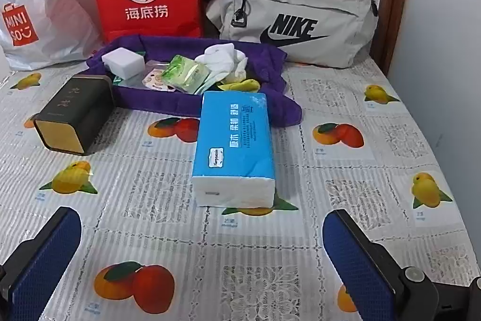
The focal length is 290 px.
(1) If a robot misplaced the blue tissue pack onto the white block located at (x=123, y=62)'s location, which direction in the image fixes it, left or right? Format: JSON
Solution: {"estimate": "right"}
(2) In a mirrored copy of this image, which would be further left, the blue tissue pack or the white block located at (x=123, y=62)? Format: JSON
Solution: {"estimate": "the blue tissue pack"}
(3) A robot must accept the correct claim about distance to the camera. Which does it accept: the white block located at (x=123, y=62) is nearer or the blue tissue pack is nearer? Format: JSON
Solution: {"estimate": "the blue tissue pack is nearer"}
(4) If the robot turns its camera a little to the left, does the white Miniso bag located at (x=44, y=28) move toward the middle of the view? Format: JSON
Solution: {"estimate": "yes"}
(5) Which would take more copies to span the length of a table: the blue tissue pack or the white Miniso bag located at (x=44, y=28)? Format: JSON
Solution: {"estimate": "the blue tissue pack"}
